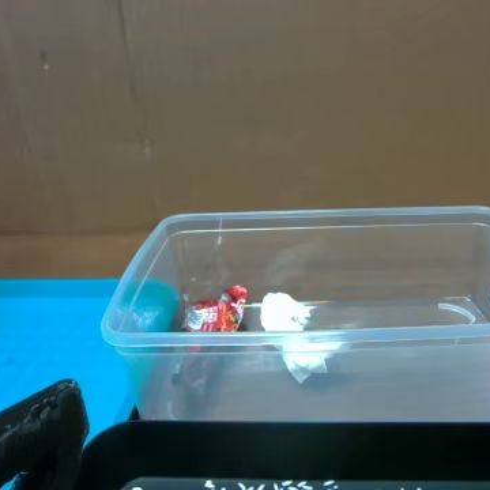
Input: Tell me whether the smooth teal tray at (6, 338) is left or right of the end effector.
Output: Left.
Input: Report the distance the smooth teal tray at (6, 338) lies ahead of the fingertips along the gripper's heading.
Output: 261 millimetres.
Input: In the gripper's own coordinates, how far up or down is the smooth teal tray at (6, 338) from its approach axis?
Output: 179 millimetres down.
